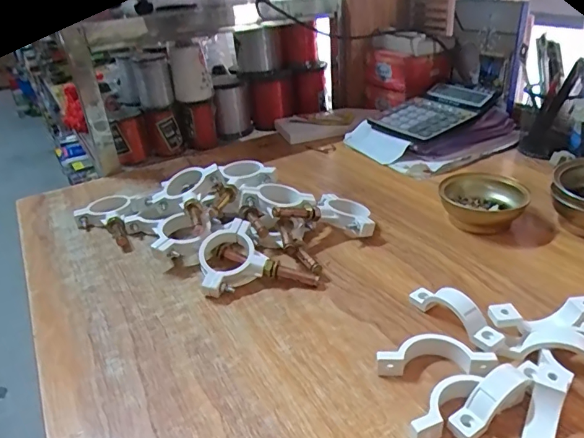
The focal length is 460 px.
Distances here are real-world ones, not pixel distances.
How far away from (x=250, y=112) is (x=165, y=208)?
1.356 ft

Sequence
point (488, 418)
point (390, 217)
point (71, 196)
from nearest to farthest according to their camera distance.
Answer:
point (488, 418), point (390, 217), point (71, 196)

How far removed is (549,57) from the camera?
2.270 feet

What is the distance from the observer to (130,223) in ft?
1.868

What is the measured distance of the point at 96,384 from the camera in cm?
37.4

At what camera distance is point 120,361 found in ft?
1.290

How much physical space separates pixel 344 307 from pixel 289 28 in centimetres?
62.4

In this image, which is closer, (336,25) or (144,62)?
(144,62)

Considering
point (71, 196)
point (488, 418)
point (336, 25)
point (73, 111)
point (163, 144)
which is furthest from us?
point (73, 111)

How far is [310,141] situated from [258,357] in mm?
502

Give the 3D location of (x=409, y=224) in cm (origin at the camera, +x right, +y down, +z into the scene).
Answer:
(14.2, 0.7, 55.2)

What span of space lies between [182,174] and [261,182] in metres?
0.102

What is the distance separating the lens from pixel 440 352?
0.371 m

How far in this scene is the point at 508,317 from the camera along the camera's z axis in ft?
1.214

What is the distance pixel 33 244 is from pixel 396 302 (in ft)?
1.503

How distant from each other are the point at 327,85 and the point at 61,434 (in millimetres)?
781

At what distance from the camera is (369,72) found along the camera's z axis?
3.135ft

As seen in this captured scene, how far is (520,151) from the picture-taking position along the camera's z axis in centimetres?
73.2

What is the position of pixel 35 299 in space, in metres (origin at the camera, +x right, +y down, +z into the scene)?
(-0.268, 0.084, 0.477)

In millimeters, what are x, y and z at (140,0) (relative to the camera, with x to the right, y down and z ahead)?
(-252, -363, 758)

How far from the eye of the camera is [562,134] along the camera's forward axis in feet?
2.241

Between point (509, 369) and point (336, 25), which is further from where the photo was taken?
point (336, 25)

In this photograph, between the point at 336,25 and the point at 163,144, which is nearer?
the point at 163,144
